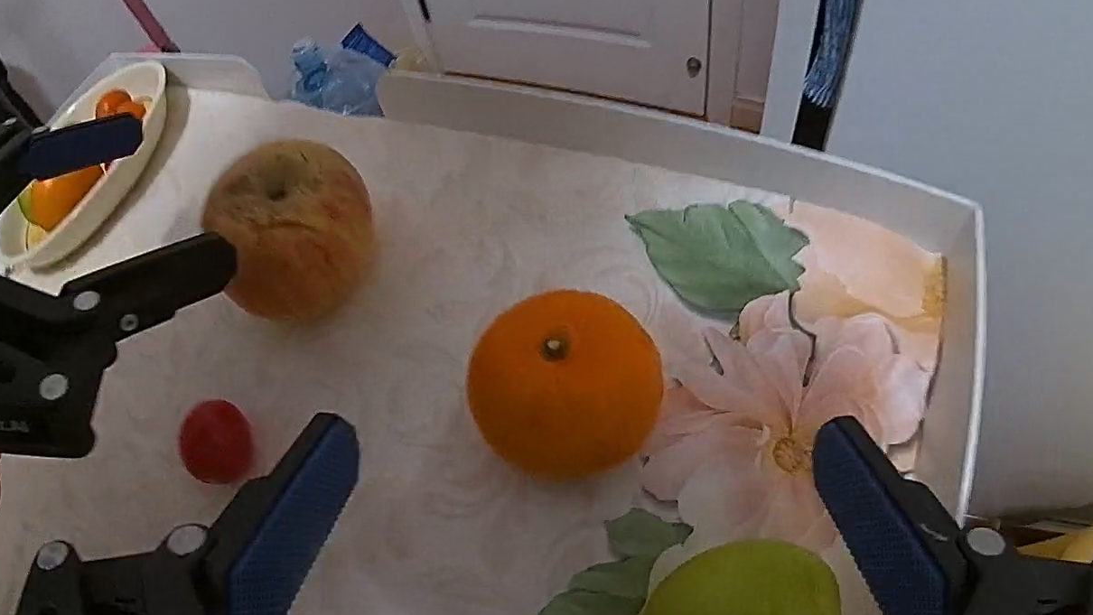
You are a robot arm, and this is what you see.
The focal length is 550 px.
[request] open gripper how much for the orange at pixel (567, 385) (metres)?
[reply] approximately 0.053 metres
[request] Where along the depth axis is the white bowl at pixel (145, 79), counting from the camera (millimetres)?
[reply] approximately 312 millimetres
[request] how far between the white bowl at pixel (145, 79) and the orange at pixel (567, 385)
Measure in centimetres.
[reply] approximately 41.7 centimetres
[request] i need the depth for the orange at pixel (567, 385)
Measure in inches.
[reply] approximately 5.3 inches
